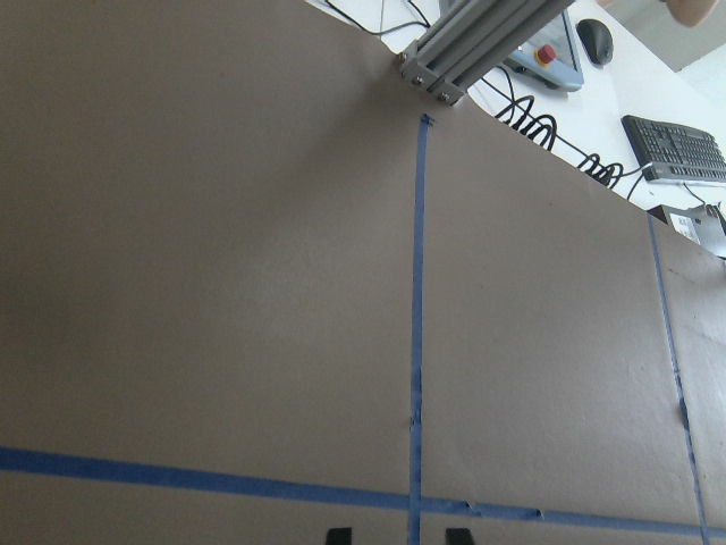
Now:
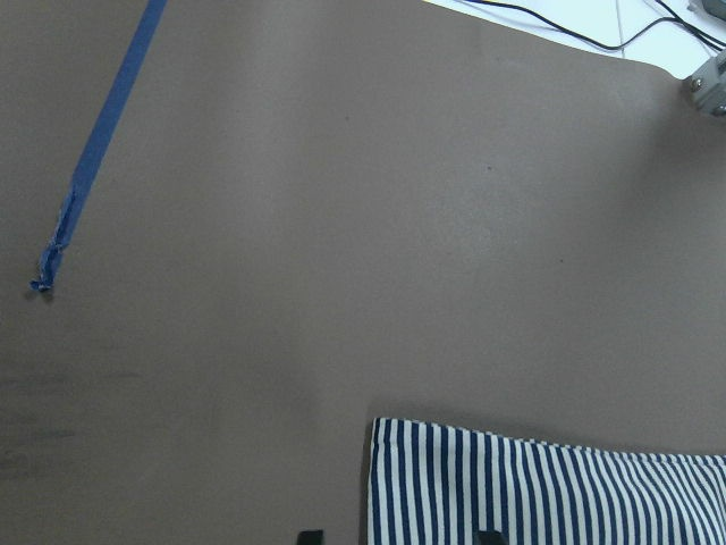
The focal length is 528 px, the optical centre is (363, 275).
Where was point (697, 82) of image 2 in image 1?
[403, 56]
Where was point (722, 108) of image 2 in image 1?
[418, 79]
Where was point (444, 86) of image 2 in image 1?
[194, 2]
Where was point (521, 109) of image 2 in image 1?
[260, 39]
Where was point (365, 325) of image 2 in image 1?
[83, 166]
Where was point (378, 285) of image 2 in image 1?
[101, 138]
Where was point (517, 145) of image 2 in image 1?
[251, 65]
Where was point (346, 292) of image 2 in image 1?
[69, 137]
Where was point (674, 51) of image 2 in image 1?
hidden
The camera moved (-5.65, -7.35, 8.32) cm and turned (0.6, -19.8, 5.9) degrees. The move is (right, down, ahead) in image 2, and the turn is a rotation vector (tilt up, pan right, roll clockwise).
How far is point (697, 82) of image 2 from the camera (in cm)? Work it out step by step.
Same point in image 1: (403, 56)
Lens distortion: small
With the camera's turn undone = (403, 56) rotated by (-0.6, 19.8, -5.9) degrees = (573, 31)
Shift in x = 573 - 697 = -124 px
Pixels from centre = 573 - 363 = 210 px
Depth = (focal length * move right - pixels from centre * move ahead) / shift = (528 * (-5.65) - 210 * 8.32) / (-124) = (-2983.2 - 1747.2) / (-124) = -4730.4 / (-124) = 38.1 cm
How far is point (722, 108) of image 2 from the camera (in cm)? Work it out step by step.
Same point in image 1: (418, 79)
Lens distortion: small
With the camera's turn undone = (418, 79) rotated by (-0.6, 19.8, -5.9) degrees = (593, 52)
Shift in x = 593 - 722 = -129 px
Pixels from centre = 593 - 363 = 230 px
Depth = (focal length * move right - pixels from centre * move ahead) / shift = (528 * (-5.65) - 230 * 8.32) / (-129) = (-2983.2 - 1913.6) / (-129) = -4896.8 / (-129) = 38.0 cm
